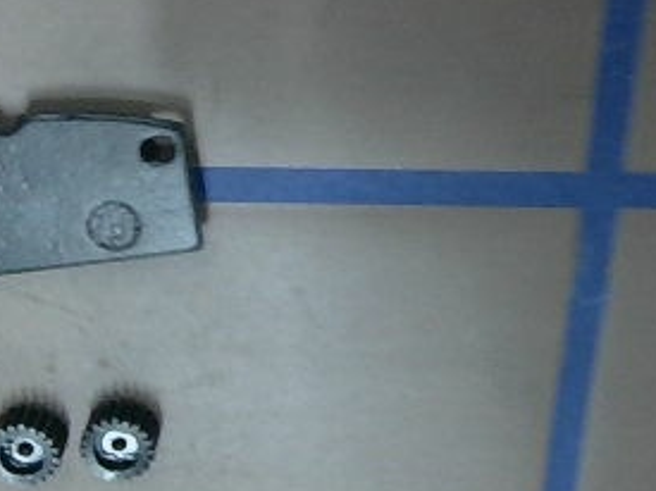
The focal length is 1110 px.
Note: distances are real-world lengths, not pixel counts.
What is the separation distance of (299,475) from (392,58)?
0.414 feet

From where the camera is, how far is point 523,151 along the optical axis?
28.4 cm

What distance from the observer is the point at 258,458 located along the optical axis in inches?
12.66

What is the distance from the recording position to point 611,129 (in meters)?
0.282

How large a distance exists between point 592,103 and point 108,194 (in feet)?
0.407

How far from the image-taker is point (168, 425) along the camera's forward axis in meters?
0.317

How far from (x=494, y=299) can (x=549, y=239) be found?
0.022 m

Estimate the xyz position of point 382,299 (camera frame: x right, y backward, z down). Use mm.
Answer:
(15, -301, 15)

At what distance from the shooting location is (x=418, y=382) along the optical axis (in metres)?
0.311

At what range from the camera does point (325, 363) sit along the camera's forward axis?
309 millimetres

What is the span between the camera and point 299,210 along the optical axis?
0.291m

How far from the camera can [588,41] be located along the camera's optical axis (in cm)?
27.3

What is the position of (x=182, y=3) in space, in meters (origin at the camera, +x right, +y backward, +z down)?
(-0.036, -0.269, -0.059)

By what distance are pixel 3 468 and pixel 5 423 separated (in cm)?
1.3

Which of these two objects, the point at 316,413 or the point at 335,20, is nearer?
the point at 335,20

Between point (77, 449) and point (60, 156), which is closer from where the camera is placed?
point (60, 156)

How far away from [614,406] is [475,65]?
0.352ft

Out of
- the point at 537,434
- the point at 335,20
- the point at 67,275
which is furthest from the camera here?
the point at 537,434

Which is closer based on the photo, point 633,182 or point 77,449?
point 633,182

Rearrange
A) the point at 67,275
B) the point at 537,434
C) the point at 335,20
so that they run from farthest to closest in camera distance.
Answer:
1. the point at 537,434
2. the point at 67,275
3. the point at 335,20

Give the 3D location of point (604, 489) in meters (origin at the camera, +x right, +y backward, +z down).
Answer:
(0.080, -0.326, 0.071)

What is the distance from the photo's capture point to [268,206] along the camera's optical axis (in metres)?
0.290

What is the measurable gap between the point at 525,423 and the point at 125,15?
158 millimetres
